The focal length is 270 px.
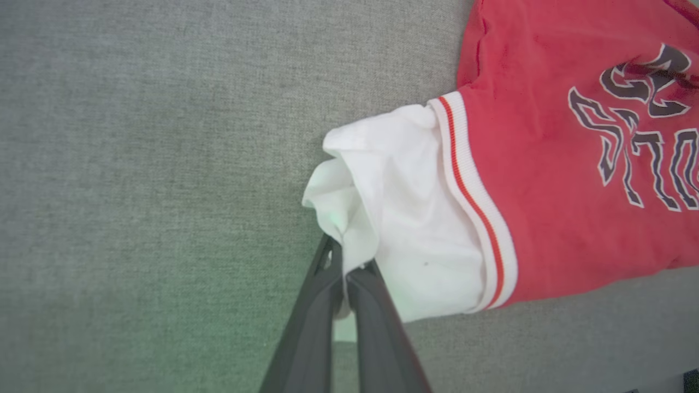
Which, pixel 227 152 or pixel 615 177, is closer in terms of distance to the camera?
pixel 227 152

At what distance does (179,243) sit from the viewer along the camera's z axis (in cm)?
10.7

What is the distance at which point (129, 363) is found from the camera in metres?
0.10

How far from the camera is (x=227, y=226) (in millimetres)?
111

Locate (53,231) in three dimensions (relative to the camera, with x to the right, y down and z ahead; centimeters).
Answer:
(-11.0, 1.6, 9.5)

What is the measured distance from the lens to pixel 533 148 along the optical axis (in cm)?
14.4

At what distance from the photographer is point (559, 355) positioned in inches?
5.68

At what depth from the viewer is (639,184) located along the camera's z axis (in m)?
0.16

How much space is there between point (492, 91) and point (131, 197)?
17.5 cm

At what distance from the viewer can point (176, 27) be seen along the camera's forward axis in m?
0.11

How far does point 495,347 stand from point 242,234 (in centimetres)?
14.0

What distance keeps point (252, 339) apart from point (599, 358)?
198 mm

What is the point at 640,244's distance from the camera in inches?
5.87

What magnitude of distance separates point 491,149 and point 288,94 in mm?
103

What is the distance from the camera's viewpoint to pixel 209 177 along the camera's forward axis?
110 mm

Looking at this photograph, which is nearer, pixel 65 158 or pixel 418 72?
pixel 65 158

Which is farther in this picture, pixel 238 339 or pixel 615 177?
pixel 615 177

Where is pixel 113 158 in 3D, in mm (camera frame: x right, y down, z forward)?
(-92, -12, 103)

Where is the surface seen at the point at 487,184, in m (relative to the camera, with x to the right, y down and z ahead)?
(0.067, -0.002, 0.127)

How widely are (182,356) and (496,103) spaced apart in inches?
7.30

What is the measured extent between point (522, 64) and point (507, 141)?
0.05 m
